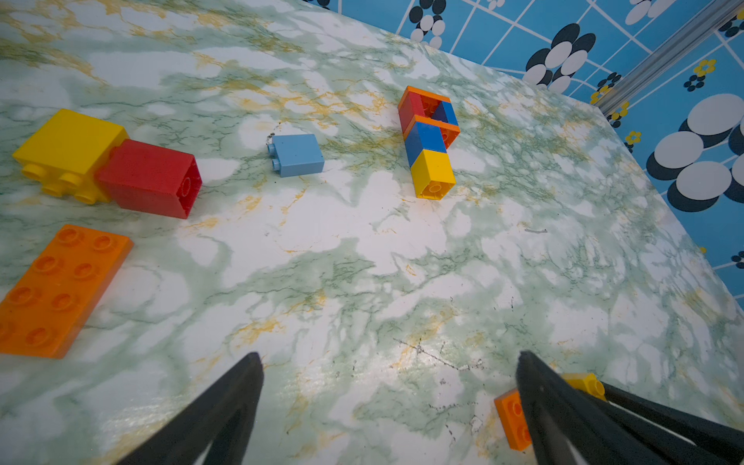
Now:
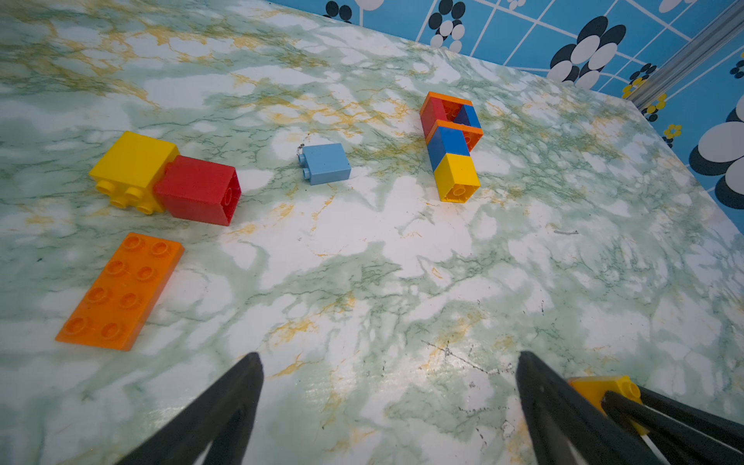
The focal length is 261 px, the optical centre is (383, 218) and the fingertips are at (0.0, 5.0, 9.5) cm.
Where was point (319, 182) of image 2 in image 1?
[290, 174]
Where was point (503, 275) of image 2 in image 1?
[476, 272]
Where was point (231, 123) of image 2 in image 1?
[192, 106]
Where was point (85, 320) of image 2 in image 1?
[5, 324]
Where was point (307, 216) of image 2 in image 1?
[276, 209]
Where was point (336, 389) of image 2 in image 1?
[303, 392]
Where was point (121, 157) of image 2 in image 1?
[54, 138]
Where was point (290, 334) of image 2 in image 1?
[254, 335]
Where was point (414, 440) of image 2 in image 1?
[384, 440]
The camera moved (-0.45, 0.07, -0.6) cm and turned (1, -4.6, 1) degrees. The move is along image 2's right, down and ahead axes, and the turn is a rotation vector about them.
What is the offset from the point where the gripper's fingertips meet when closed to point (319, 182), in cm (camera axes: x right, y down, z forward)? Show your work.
In image 1: (290, 174)
Lens distortion: small
With the camera's turn undone = (290, 174) rotated by (-1, 4.6, -1) degrees = (313, 181)
Parallax in x = 313 - 319 = -6 px, too small to triangulate
Depth by eye: about 25.0 cm
Right of the camera: about -6.1 cm
Down from the camera: about -3.3 cm
From the fingertips = (right, down, depth) - fingertips = (-6.1, -3.3, 25.0) - (0.0, 5.0, 9.5) = (-6.1, -8.3, 15.5) cm
Is that point where the fingertips would close? no
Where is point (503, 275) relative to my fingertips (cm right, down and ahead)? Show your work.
In image 1: (476, 272)
Lens distortion: small
With the camera's turn undone = (476, 272) rotated by (-1, 4.6, -1) degrees = (502, 277)
Parallax in y = 277 - 275 = 2 px, too small to triangulate
Depth by eye: about 26.8 cm
Right of the camera: about 12.3 cm
Down from the camera: about 5.5 cm
From the fingertips = (right, down, depth) - fingertips = (12.3, 5.5, 26.8) - (0.0, 5.0, 9.5) = (12.3, 0.5, 17.3) cm
Is that point where the fingertips would close? no
